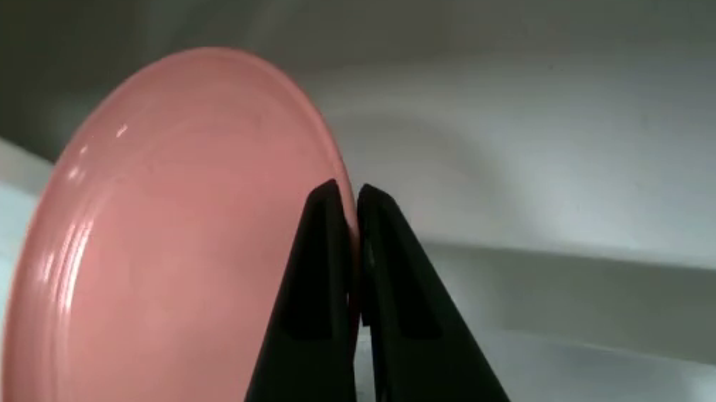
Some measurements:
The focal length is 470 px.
**distance from camera to point (128, 305) in millimeters?**
164 millimeters

**Which is closer to the camera if you compare point (119, 6) and point (38, 382)?**
Point (38, 382)

**Could you estimate how far point (53, 108) is from the camera in millimeters?**
354 millimeters

**How far is point (433, 292) from where the picture was taken in millimeters?**
87 millimeters

**Give me the direct distance from point (38, 382) to point (433, 292). (Unit: millimeters)**
169 millimeters

